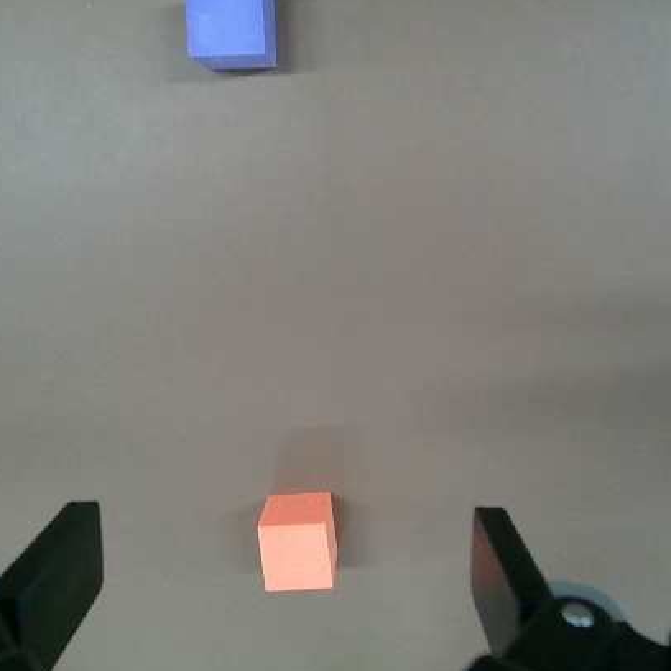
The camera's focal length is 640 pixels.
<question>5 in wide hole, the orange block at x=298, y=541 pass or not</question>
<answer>yes</answer>
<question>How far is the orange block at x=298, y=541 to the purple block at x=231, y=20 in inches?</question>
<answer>~17.1 in</answer>
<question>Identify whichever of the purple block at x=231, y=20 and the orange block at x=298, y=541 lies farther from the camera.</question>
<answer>the orange block</answer>
